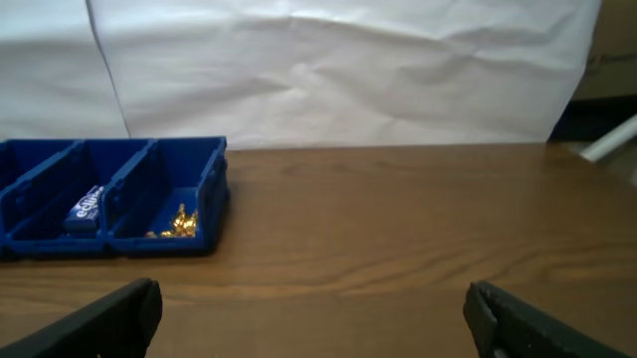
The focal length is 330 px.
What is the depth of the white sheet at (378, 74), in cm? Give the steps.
True span: about 81.6 cm
Endpoints: (112, 74), (582, 74)
Apparent span = 582 - 112 = 470 px
Distance = focal length * true span / apparent span = 330 * 81.6 / 470 = 57.3 cm
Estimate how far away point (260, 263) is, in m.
0.355
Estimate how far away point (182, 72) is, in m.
0.523
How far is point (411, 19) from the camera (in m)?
0.517
